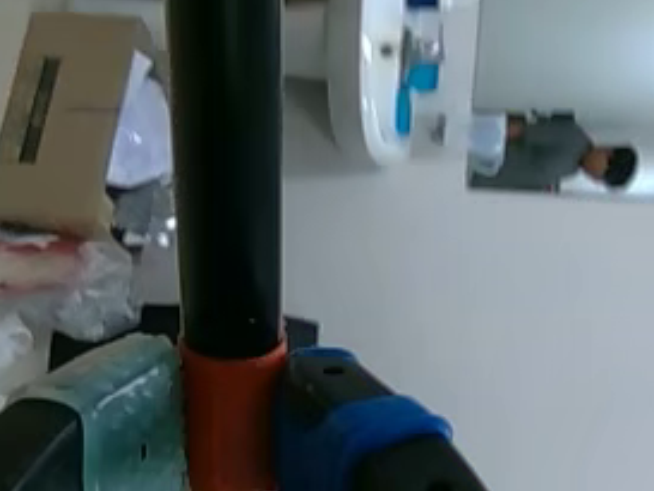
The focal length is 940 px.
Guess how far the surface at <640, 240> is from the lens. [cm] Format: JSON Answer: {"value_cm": 222.5}
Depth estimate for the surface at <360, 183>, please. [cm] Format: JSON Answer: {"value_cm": 237.9}
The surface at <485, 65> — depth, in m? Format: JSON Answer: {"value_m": 2.344}
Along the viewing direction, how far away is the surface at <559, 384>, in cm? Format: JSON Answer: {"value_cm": 222.6}
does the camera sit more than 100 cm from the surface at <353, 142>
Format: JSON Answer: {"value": true}
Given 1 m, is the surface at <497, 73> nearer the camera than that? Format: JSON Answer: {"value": false}
